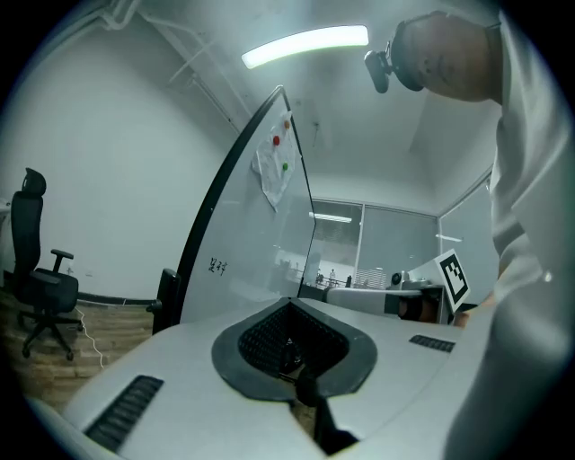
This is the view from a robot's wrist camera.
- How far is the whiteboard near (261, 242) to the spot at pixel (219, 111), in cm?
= 290.3
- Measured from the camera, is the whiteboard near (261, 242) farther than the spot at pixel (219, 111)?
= No.
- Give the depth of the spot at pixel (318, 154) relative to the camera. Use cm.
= 249.3
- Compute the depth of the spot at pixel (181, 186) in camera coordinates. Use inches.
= 65.0
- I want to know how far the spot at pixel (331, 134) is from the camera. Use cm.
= 220.1
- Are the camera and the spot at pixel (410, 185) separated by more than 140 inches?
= No.
